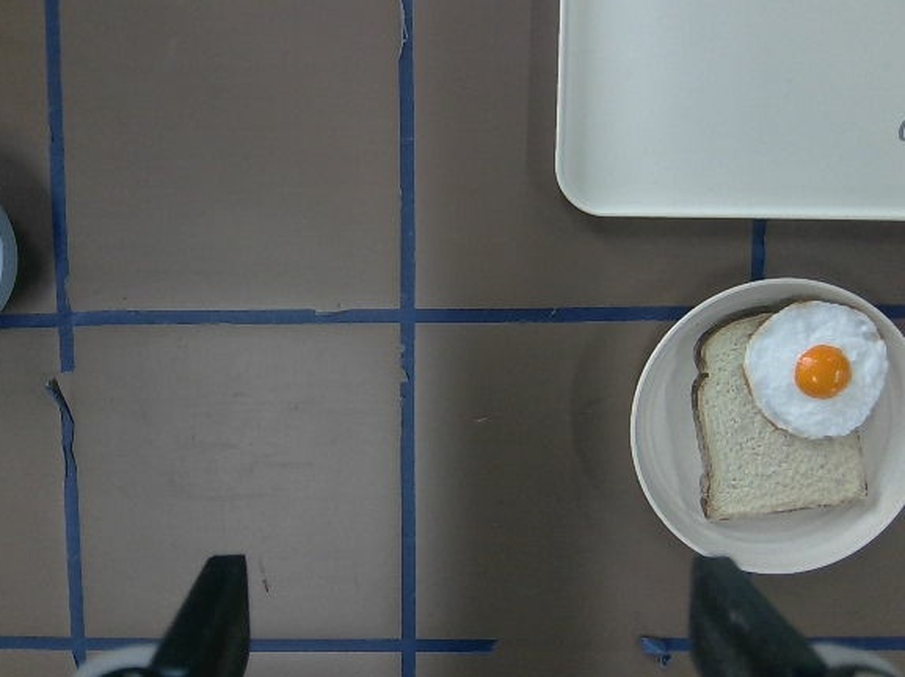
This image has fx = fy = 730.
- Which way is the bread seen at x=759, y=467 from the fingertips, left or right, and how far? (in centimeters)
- Right by 22.1 cm.
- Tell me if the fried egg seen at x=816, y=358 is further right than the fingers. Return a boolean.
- True
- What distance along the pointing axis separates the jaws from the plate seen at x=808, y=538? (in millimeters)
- 324 mm.
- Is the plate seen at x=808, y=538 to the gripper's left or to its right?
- Right.
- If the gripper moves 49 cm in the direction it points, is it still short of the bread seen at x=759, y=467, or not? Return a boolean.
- False
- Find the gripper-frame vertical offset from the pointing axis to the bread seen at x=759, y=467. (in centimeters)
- Down by 8.3 cm.
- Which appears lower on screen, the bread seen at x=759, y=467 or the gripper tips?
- The gripper tips.
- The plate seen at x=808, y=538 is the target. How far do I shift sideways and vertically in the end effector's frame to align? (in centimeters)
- Right by 25.8 cm, down by 13.3 cm.
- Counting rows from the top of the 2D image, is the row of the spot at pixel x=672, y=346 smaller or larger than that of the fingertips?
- Smaller.
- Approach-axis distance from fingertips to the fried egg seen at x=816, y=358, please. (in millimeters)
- 314 mm.
